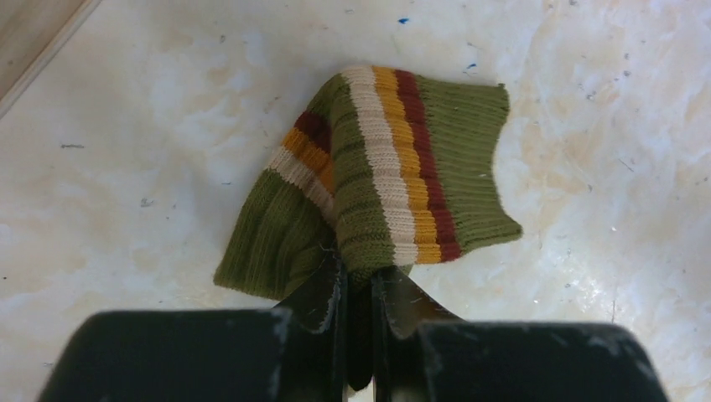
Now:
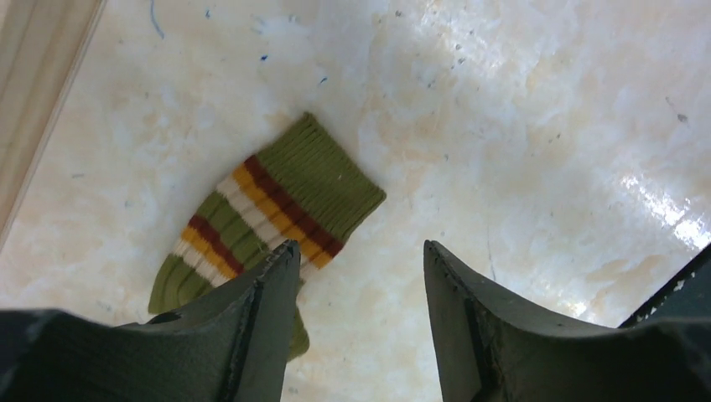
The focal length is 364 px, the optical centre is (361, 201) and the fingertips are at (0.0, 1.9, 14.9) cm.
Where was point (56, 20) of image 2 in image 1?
out of view
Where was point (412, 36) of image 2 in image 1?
[582, 31]
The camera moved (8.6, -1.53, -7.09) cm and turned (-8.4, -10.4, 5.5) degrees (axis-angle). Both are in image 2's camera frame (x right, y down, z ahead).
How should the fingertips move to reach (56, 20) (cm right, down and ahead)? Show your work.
Match in image 1: out of view, so can't triangulate
Depth ≈ 17.8 cm
Right of the camera ≈ -15.1 cm
Down from the camera ≈ -9.0 cm
Offset = (right, down, depth) − fingertips = (-15.1, -9.0, 17.8) − (0.0, 1.9, 14.9) = (-15.1, -10.9, 2.9) cm
Would the fingertips close on that exact spot? no
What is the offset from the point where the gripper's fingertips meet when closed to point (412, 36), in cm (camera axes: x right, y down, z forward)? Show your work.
Match in image 1: (582, 31)
Lens distortion: small
With the camera's turn undone = (582, 31) rotated by (8.4, 10.4, -5.5) degrees = (689, -102)
Shift in x = 689 − 412 = 277 px
Pixels from centre = 689 − 361 = 328 px
Depth = (focal length × move right − pixels from centre × move ahead) ÷ shift = (364 × 8.6 − 328 × (-7.09)) ÷ 277 = (3130.4 − (-2325.52)) ÷ 277 = 5455.92 ÷ 277 = 19.7 cm
Right of the camera = (x − centre x) × depth ÷ focal length = (412 − 361) × 19.7 ÷ 364 = 2.8 cm
Down from the camera = (y − centre y) × depth ÷ focal length = (36 − 201) × 19.7 ÷ 364 = -8.9 cm
Offset = (right, down, depth) − fingertips = (2.8, -8.9, 19.7) − (0.0, 1.9, 14.9) = (2.8, -10.8, 4.8) cm
Would the fingertips close on that exact spot? no
